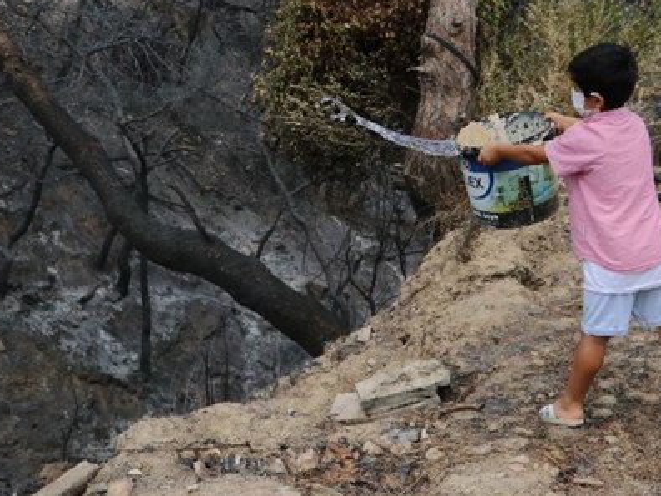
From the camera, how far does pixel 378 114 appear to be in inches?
322

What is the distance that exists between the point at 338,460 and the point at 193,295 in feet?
60.1

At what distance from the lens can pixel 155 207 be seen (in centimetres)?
2400

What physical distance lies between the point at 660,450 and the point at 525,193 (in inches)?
43.2

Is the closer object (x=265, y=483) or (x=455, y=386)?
(x=265, y=483)

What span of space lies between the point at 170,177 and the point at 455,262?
61.6 ft

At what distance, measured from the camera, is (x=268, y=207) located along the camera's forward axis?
25.4 metres

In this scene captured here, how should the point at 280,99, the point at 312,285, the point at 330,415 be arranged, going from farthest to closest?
the point at 312,285 > the point at 280,99 > the point at 330,415

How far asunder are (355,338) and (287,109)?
9.04ft

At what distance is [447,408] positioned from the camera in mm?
4413

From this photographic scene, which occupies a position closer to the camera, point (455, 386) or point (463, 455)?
point (463, 455)

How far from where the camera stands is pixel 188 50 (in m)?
22.1

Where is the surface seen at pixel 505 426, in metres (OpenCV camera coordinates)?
(0.67, 0.69, 4.21)

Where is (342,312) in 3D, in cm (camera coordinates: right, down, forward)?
(18, 103, 1731)

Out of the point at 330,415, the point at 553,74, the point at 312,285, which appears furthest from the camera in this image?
the point at 312,285

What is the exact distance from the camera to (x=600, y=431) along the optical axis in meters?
4.12

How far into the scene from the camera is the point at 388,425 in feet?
14.2

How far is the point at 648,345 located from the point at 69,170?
1938cm

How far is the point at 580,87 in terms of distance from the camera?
3820 millimetres

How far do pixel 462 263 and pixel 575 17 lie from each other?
6.33 feet

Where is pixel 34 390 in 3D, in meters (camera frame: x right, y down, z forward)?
(-5.25, 2.53, 18.61)

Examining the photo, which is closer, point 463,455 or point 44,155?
point 463,455

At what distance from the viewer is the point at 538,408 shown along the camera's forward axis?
14.3 ft
